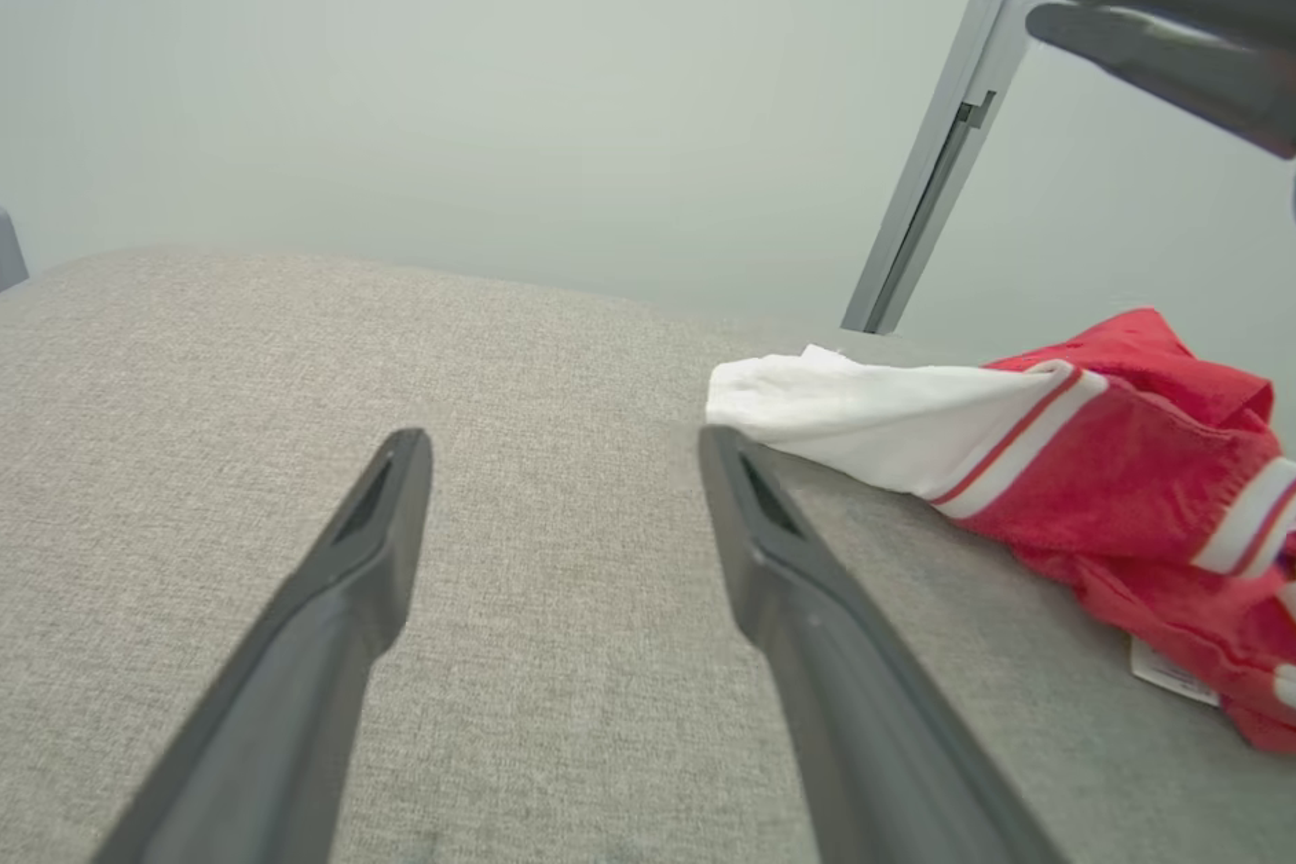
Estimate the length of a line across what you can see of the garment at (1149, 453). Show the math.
Real size ≈ 9.6 cm
Opposite edges: (1072, 589), (1203, 361)
Size in pixels = √((1203 - 1072)² + (589 - 361)²) = 263 px
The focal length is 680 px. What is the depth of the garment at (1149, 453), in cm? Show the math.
Distance = focal length × real size / size in pixels = 680 × 9.6 / 263 = 24.8 cm
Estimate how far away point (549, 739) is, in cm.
18.6
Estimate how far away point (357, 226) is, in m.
0.730
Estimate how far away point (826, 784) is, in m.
0.064
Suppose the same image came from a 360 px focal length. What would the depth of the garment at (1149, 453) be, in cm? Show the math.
Distance = focal length × real size / size in pixels = 360 × 9.6 / 263 = 13.1 cm
